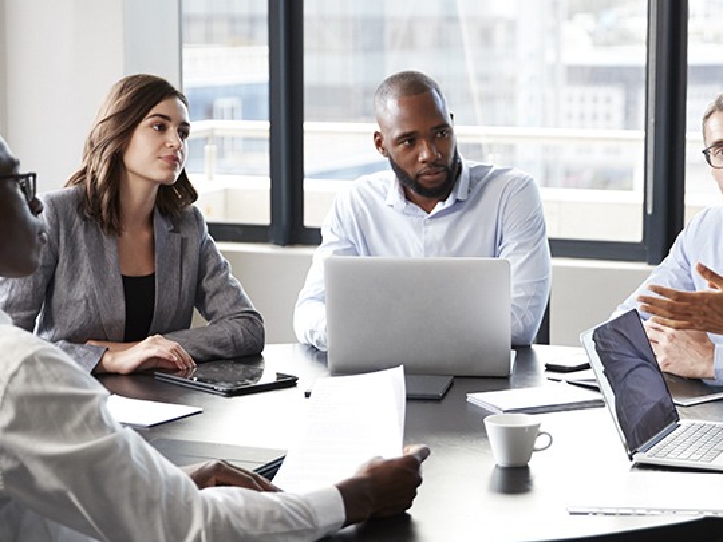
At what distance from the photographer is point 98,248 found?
9.86 ft

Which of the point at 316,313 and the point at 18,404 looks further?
the point at 316,313

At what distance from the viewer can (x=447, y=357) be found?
8.56ft

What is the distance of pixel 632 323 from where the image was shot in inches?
88.0

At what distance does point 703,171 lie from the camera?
176 inches

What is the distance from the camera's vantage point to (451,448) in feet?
6.81

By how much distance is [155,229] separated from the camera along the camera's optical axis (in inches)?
122

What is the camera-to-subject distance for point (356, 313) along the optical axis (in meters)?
2.60

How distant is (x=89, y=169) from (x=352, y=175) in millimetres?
2015

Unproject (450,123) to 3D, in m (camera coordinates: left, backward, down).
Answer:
(-0.23, -3.41, -0.39)

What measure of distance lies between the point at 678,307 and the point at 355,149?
120 inches

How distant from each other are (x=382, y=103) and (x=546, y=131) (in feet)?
4.81

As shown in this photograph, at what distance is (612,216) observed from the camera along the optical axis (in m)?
4.60

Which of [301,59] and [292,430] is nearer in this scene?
[292,430]

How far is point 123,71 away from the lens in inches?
185

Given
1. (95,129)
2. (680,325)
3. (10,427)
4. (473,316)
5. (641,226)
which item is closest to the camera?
(10,427)

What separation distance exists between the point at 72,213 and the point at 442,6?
2.18 meters

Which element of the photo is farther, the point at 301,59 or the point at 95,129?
the point at 301,59

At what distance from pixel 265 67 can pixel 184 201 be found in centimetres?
189

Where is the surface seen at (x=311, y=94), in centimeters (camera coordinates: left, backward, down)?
(19, -498, -68)

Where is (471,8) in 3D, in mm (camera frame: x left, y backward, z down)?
(-405, -4734, -962)

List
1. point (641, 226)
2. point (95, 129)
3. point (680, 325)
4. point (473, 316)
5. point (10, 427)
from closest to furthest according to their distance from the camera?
point (10, 427), point (680, 325), point (473, 316), point (95, 129), point (641, 226)

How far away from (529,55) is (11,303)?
7.91 ft
